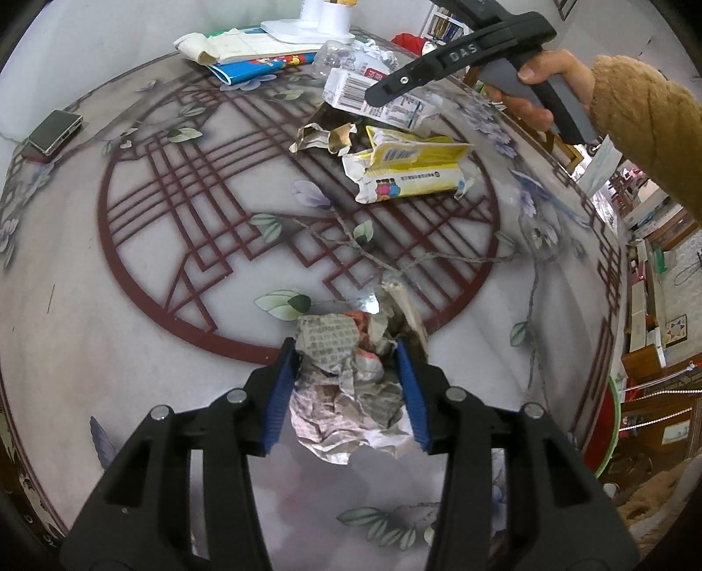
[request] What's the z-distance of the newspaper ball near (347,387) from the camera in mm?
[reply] 102
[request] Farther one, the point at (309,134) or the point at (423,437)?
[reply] point at (309,134)
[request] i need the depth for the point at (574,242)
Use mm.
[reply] 284
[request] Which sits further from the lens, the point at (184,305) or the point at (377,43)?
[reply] point at (377,43)
